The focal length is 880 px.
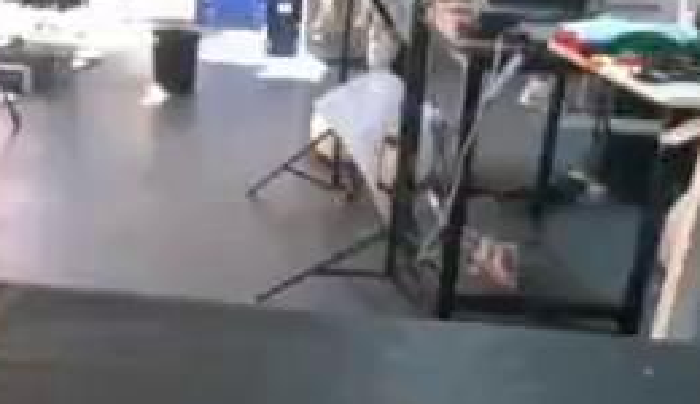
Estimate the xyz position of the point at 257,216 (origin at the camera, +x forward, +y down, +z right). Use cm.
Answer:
(334.7, 6.0, -36.2)

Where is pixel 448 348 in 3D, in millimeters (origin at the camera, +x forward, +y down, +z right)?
(574, 95, 61)

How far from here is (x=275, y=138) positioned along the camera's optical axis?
447.5 centimetres

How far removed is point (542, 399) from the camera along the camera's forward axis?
1.712 feet

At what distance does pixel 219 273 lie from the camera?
2.801 metres

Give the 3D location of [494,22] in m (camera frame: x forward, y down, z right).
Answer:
(2.466, -0.460, 0.364)

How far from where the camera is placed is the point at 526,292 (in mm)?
2838

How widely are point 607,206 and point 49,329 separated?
3.489 m

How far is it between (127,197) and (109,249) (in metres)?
0.558

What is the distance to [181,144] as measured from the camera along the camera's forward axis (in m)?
4.259

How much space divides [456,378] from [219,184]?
321.5cm

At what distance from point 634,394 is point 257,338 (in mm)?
230

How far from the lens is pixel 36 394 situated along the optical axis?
471 mm

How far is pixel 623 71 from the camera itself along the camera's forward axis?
1.661m

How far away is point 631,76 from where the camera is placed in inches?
63.85

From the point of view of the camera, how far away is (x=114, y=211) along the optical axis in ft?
10.833
